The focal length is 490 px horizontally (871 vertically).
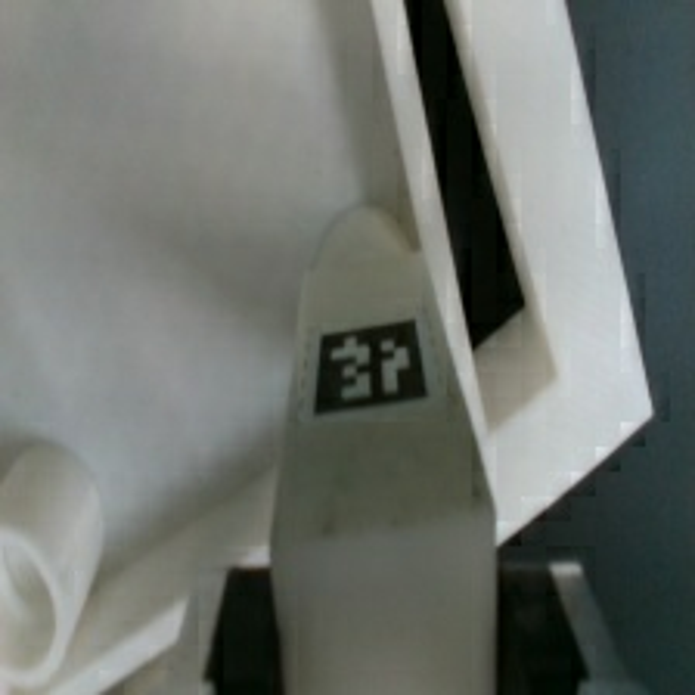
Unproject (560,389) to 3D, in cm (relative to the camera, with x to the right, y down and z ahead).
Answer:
(5.5, 0.7, 13.1)

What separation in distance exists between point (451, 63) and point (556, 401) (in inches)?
2.37

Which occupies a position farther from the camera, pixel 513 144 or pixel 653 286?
pixel 653 286

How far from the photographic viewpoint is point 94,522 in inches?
6.44

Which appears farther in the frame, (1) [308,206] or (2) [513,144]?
(1) [308,206]

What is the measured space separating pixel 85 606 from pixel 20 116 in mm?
94

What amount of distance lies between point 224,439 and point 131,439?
1.25 inches

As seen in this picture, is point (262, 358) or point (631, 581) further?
point (631, 581)

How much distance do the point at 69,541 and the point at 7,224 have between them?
0.058 m

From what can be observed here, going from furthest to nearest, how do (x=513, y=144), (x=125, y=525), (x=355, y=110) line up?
(x=125, y=525), (x=355, y=110), (x=513, y=144)

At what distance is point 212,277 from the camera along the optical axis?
153 mm

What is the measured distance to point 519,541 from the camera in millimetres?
177

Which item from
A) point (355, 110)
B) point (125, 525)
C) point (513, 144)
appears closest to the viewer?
point (513, 144)

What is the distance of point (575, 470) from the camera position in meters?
0.137

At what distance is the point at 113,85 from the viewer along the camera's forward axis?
0.464 feet

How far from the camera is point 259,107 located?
0.142 metres

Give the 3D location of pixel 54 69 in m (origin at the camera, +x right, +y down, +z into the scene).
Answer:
(-0.086, -0.044, 0.141)

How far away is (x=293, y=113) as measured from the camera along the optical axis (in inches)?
5.58

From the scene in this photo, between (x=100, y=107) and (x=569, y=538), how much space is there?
174mm

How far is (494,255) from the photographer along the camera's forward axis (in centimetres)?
15.1

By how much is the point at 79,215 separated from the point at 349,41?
0.287 feet

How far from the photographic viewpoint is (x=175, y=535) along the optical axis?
0.173 m

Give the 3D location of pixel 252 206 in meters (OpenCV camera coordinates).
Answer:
(-0.030, -0.023, 0.148)
